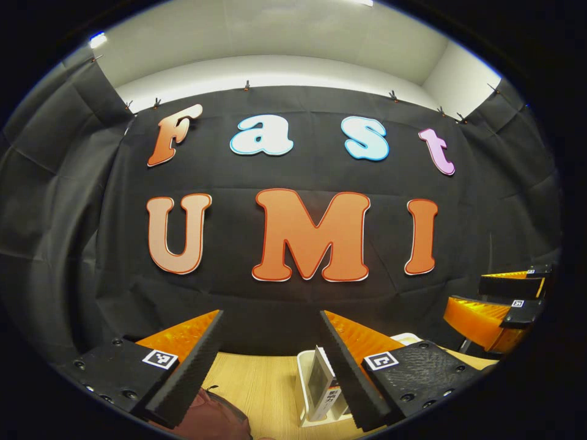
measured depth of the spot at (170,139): 26 in.
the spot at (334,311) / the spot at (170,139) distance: 40 in.
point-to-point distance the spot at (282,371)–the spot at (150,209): 33 in.
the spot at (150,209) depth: 24 in.
